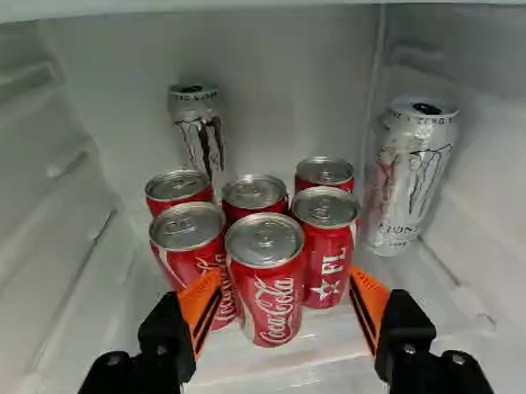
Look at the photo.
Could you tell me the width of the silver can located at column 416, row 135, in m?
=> Approximately 0.065 m
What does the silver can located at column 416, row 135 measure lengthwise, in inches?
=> Approximately 6.2 in
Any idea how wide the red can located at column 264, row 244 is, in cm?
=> Approximately 4.6 cm
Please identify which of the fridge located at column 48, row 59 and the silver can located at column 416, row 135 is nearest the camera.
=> The silver can
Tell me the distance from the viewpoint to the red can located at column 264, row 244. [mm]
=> Approximately 174 mm
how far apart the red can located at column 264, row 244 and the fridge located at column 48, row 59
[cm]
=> Approximately 30.9 cm
